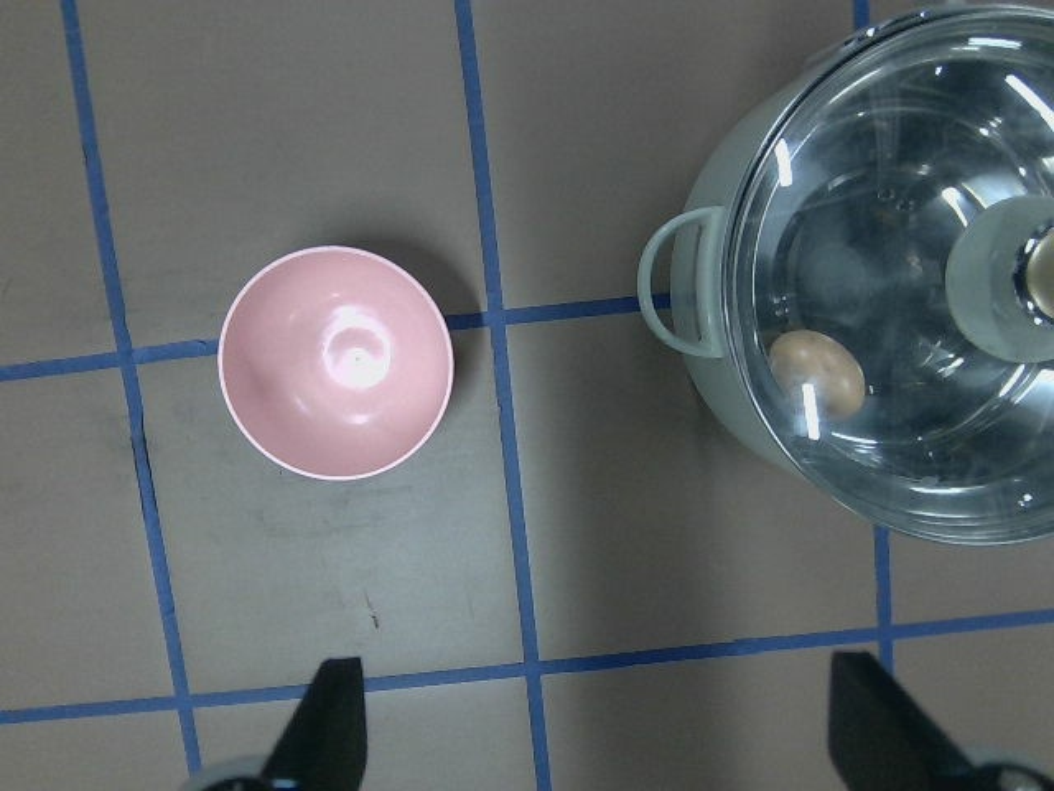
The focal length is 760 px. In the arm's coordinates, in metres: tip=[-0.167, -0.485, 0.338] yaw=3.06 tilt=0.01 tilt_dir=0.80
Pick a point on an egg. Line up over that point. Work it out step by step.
Egg: pixel (802, 355)
Going straight down, the gripper lands at: (555, 425)
Error right in the image: about 0.134 m
Error up in the image: about 0.049 m
Image right, in the arm's axes = (cos(yaw), sin(yaw)) = (cos(3.06), sin(3.06)) = (-0.997, 0.082)
Image up, in the arm's axes = (-sin(yaw), cos(yaw)) = (-0.082, -0.997)
Move = error right * image right + error up * image up = 0.134 * (-0.997, 0.082) + 0.049 * (-0.082, -0.997) = (-0.138, -0.038) m
New position = tip + move = (-0.167, -0.485) + (-0.138, -0.038) = (-0.305, -0.523) m
Length of the move = sqrt((-0.138)^2 + (-0.038)^2) = 0.143 m
Lined up before moving (within 0.02 m)? 0.143 >= 0.02, so no
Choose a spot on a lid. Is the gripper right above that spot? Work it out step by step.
Lid: pixel (891, 289)
Going straight down, the gripper lands at: (555, 425)
Error right in the image: about 0.197 m
Error up in the image: about 0.085 m
Image right, in the arm's axes = (cos(yaw), sin(yaw)) = (cos(3.06), sin(3.06)) = (-0.997, 0.082)
Image up, in the arm's axes = (-sin(yaw), cos(yaw)) = (-0.082, -0.997)
Move = error right * image right + error up * image up = 0.197 * (-0.997, 0.082) + 0.085 * (-0.082, -0.997) = (-0.203, -0.069) m
New position = tip + move = (-0.167, -0.485) + (-0.203, -0.069) = (-0.370, -0.554) m
Length of the move = sqrt((-0.203)^2 + (-0.069)^2) = 0.214 m
Lined up (within 0.02 m)? 0.214 >= 0.02, so no
